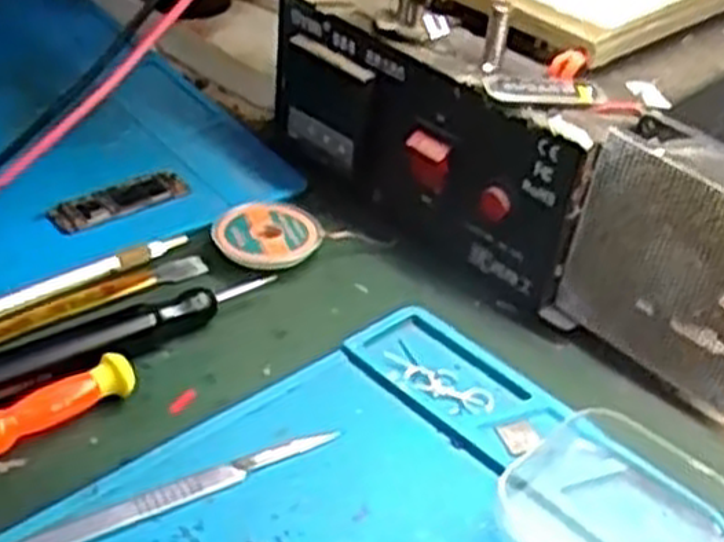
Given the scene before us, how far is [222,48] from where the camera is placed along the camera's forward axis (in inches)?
21.30

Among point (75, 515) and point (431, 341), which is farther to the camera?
point (431, 341)

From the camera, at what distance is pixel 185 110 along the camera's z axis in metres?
0.54

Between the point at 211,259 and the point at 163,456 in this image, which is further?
the point at 211,259

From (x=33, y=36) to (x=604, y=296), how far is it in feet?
1.15

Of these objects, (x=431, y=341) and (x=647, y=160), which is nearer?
(x=647, y=160)

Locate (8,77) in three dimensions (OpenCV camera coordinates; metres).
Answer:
(-0.181, -0.099, 0.525)

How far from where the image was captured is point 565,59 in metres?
0.39

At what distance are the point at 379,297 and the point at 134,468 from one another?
131mm

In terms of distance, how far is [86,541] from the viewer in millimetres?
311

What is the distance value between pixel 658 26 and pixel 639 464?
16.9 centimetres

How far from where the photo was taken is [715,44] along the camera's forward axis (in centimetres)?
43.0

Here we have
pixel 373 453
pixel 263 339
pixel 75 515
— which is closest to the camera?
pixel 75 515

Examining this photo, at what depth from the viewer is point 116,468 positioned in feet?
1.09

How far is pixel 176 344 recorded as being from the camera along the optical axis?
39.0cm

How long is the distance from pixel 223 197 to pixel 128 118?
7.8 cm

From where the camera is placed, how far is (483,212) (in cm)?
40.6

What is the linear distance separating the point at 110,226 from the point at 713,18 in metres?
0.27

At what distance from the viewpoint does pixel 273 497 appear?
331 millimetres

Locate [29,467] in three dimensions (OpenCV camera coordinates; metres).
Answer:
(-0.111, 0.065, 0.336)

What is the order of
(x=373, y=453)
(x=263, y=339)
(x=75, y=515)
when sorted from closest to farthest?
(x=75, y=515), (x=373, y=453), (x=263, y=339)

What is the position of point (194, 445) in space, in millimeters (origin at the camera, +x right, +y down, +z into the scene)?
(-57, 59, 346)

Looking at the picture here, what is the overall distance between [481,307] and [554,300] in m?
0.03
